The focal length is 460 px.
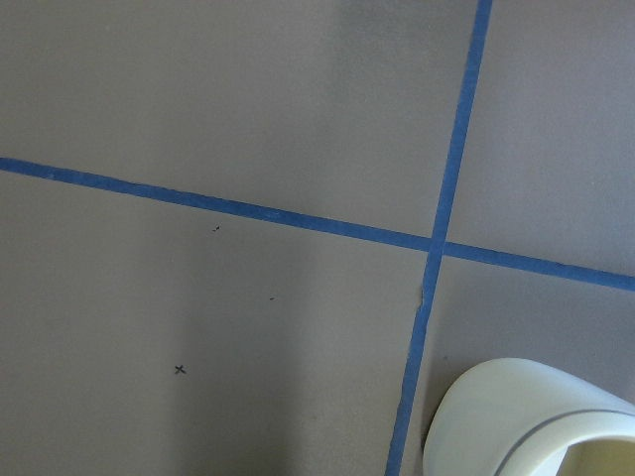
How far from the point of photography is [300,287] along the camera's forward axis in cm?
33.5

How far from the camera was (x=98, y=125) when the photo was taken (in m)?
0.338

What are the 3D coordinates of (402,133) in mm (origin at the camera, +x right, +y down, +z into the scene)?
(60, -74, 331)

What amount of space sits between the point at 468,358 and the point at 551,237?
10.5 cm

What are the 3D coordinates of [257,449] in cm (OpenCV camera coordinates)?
(-4.5, 15.7, 33.7)

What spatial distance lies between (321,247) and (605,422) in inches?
7.75

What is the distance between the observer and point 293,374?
33.5 cm

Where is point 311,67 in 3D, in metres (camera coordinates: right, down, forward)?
(-0.006, -0.122, 0.333)

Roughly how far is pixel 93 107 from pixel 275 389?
247 mm

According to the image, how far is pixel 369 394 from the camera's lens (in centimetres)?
33.4

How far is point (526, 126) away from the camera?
1.076ft

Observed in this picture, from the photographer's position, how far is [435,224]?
1.085 ft

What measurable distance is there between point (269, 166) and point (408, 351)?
0.552ft

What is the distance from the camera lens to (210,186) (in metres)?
0.336

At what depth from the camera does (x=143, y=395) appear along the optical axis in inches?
13.34

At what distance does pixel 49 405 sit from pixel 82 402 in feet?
0.085

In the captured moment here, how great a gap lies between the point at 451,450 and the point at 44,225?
0.319m

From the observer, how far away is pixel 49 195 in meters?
0.340
